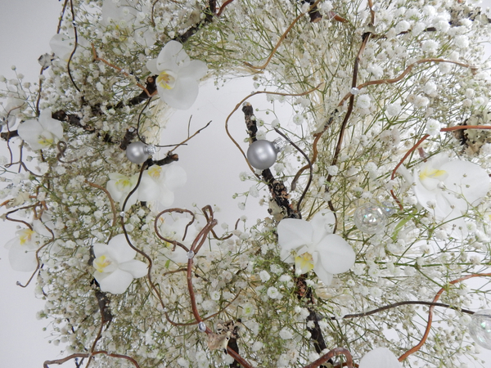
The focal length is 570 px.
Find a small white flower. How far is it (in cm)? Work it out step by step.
Pixel: (177, 75)
Edge pixels: (168, 42), (186, 109)
Apparent span = sqrt((186 - 168)^2 + (109 - 42)^2) = 69 px
True span: about 7.1 cm
Depth = focal length * true span / apparent span = 570 * 7.1 / 69 = 58.7 cm
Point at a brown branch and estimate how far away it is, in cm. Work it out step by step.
Pixel: (267, 173)
Edge pixels: (244, 104), (290, 217)
Apparent span = sqrt((290 - 244)^2 + (217 - 104)^2) = 122 px
True span: about 12.1 cm
Depth = focal length * true span / apparent span = 570 * 12.1 / 122 = 56.5 cm
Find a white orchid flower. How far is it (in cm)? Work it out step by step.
Pixel: (315, 246)
Edge pixels: (278, 224), (350, 267)
Apparent span = sqrt((350 - 278)^2 + (267 - 224)^2) = 84 px
True span: about 7.7 cm
Depth = focal length * true span / apparent span = 570 * 7.7 / 84 = 52.2 cm
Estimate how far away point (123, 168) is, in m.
0.628
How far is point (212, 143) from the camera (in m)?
0.735
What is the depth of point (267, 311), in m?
0.550
